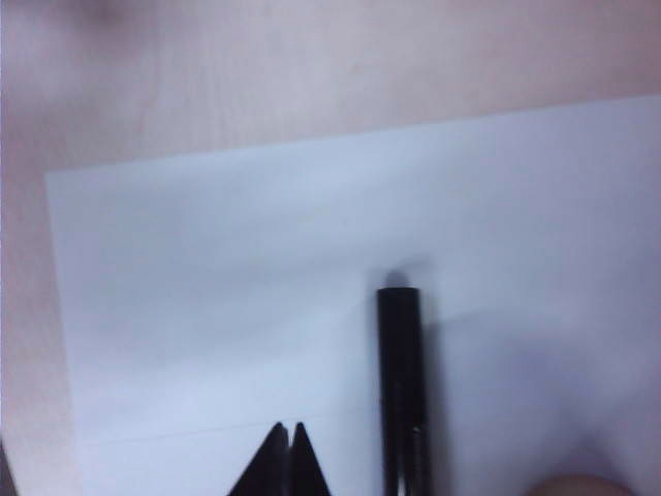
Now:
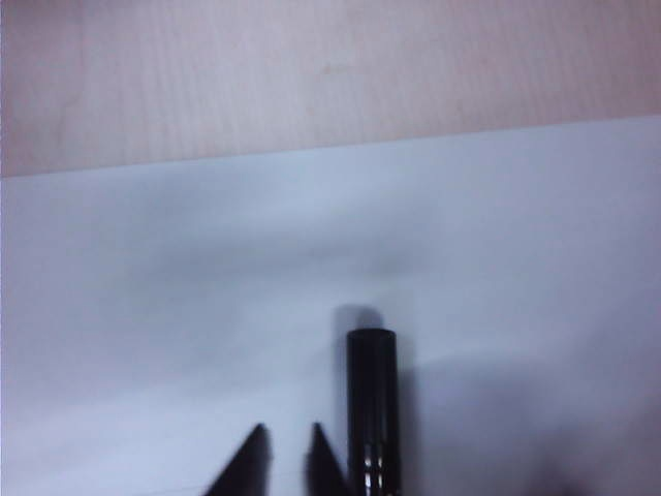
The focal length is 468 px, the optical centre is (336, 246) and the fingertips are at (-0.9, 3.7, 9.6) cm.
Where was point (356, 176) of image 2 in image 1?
[384, 156]
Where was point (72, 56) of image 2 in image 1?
[149, 67]
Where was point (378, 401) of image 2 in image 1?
[404, 345]
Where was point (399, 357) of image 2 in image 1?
[424, 312]
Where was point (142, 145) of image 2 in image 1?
[205, 137]
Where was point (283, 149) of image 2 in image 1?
[321, 135]
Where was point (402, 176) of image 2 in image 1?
[424, 155]
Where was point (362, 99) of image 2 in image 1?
[386, 91]
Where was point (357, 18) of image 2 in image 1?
[381, 22]
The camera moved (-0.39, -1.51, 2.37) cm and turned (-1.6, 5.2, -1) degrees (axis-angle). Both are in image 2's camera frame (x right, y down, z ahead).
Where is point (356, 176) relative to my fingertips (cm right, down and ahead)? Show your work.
Match in image 1: (384, 156)
Lens distortion: small
With the camera's turn undone = (384, 156) rotated by (1.6, -5.2, 1) degrees = (343, 143)
Parallax in y = 143 - 176 = -33 px
Pixels from centre = 143 - 246 = -103 px
Depth = (focal length · move down - pixels from centre · move ahead) / parallax = (468 · (-1.51) - (-103) · 2.37) / (-33) = (-706.68 - (-244.11)) / (-33) = -462.57 / (-33) = 14.0 cm
Right of the camera = (x - centre x) · depth / focal length = (356 - 336) · 14.0 / 468 = 0.6 cm
Down from the camera = (y - centre y) · depth / focal length = (176 - 246) · 14.0 / 468 = -2.1 cm
Offset = (right, down, depth) - fingertips = (0.6, -2.1, 14.0) - (-0.9, 3.7, 9.6) = (1.5, -5.8, 4.4) cm
Between the fingers? no
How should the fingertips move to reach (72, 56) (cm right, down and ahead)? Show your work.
Match in image 1: (149, 67)
Lens distortion: small
With the camera's turn undone = (149, 67) rotated by (1.6, -5.2, 1) degrees = (99, 40)
Parallax in x = 99 - 72 = 27 px
Pixels from centre = 99 - 336 = -237 px
Depth = (focal length · move right - pixels from centre · move ahead) / parallax = (468 · (-0.39) - (-237) · 2.37) / 27 = (-182.52 - (-561.69)) / 27 = 379.17 / 27 = 14.0 cm
Right of the camera = (x - centre x) · depth / focal length = (72 - 336) · 14.0 / 468 = -7.9 cm
Down from the camera = (y - centre y) · depth / focal length = (56 - 246) · 14.0 / 468 = -5.7 cm
Offset = (right, down, depth) - fingertips = (-7.9, -5.7, 14.0) - (-0.9, 3.7, 9.6) = (-7.0, -9.4, 4.4) cm
Between the fingers? no
